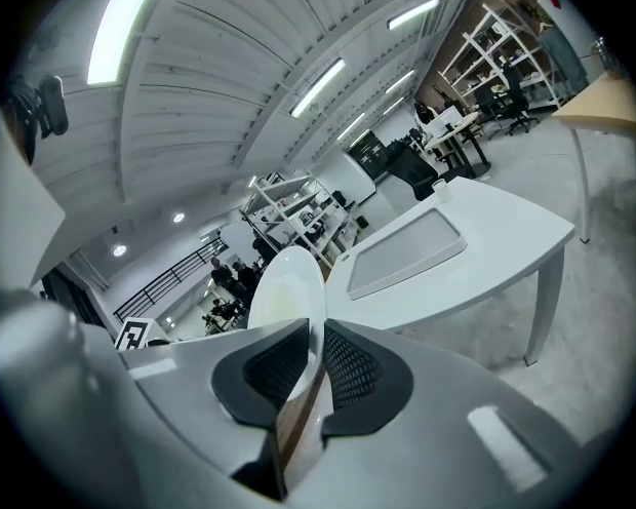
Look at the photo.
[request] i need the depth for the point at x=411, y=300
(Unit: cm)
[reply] 28.6
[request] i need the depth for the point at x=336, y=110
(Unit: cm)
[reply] 260.1
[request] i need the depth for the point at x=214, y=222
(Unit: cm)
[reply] 675.7
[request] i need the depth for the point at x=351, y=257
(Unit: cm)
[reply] 72.5
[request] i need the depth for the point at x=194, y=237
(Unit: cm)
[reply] 589.0
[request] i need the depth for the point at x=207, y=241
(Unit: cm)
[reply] 632.9
